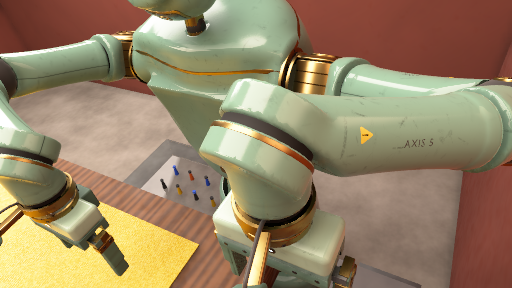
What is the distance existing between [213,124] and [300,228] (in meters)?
0.106

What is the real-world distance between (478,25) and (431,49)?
0.190 meters

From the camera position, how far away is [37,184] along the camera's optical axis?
1.333ft

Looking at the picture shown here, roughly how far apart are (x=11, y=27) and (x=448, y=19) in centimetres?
337.7

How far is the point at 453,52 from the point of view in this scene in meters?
1.461

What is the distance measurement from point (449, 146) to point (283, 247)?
0.152 m

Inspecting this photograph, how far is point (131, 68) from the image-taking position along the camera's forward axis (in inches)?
30.20

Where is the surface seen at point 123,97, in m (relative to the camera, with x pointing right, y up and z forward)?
(-1.058, 0.371, 2.723)

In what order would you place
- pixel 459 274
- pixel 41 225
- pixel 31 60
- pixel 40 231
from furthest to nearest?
pixel 459 274
pixel 40 231
pixel 31 60
pixel 41 225

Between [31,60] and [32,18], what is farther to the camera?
[32,18]

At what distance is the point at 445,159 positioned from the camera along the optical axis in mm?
270

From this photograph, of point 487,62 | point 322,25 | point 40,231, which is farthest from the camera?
point 322,25

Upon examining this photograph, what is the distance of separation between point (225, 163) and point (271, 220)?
0.065 m

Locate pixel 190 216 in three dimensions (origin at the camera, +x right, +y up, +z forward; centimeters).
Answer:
(-15.8, -17.4, 82.1)

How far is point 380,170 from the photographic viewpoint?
257 mm

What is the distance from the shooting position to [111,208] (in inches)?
33.86

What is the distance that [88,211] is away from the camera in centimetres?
45.5

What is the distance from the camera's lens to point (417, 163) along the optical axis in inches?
10.37

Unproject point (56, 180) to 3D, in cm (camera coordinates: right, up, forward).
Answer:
(-25.1, -4.6, 42.9)

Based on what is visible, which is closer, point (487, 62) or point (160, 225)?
point (160, 225)

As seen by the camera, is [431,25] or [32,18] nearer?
[431,25]

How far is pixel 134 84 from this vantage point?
2.711 meters

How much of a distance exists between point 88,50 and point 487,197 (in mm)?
1195
